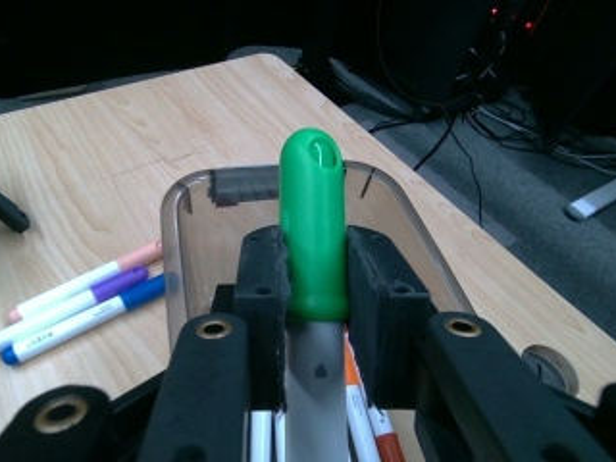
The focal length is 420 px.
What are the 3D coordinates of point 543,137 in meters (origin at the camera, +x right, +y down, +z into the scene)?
(0.909, -0.362, 1.681)

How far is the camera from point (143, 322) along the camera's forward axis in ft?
1.09

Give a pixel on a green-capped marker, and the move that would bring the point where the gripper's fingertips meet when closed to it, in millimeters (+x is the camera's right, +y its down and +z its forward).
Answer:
(314, 226), offset (1, -8, -4)

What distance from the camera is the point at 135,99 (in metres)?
0.51

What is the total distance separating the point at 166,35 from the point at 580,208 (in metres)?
1.47

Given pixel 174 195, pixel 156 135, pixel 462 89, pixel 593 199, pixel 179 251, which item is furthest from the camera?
pixel 462 89

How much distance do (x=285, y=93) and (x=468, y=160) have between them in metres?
1.23

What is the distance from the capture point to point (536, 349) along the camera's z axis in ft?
1.28

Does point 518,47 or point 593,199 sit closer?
point 593,199

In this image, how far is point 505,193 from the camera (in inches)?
60.59

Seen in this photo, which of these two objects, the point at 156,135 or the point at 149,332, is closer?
the point at 149,332

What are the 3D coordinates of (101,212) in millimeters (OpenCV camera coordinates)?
(-202, -18, 393)

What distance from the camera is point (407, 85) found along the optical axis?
5.370 feet

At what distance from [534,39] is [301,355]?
2046 mm

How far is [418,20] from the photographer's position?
58.30 inches

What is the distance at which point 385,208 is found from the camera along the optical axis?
0.30 metres

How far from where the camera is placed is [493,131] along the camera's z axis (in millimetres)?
1783

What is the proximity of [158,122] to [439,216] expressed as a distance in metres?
0.34
